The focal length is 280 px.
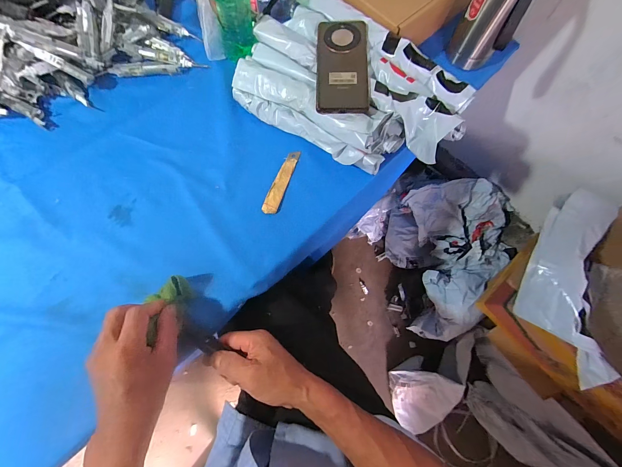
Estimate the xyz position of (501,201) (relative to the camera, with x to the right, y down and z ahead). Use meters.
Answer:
(0.533, -0.089, 0.778)

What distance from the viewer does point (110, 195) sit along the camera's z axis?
0.420m

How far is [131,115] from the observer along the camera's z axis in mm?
464

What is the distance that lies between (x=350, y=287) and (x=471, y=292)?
380 millimetres

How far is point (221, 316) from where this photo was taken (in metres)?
0.375

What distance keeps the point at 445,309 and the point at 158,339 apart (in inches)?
28.61

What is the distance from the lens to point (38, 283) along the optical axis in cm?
38.4

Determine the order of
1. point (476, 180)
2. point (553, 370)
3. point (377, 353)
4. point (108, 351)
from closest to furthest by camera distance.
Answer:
point (108, 351), point (553, 370), point (476, 180), point (377, 353)

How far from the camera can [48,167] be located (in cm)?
43.1

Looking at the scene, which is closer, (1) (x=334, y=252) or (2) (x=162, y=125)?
(2) (x=162, y=125)

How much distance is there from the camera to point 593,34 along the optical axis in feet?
1.576

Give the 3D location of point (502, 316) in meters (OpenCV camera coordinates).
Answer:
(0.444, 0.193, 0.646)

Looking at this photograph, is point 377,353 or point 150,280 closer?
point 150,280

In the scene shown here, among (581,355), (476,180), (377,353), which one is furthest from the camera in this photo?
(377,353)

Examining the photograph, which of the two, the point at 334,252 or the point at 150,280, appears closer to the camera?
the point at 150,280

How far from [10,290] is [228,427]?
0.366 metres

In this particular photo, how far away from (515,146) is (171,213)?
790mm

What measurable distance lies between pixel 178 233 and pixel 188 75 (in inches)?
11.29

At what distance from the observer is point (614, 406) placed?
507mm

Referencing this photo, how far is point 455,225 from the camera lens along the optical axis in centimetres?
83.1

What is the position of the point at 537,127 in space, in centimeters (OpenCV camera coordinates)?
(50.6, -23.7, 62.2)

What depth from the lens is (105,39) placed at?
0.457m

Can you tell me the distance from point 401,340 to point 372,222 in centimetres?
41.9
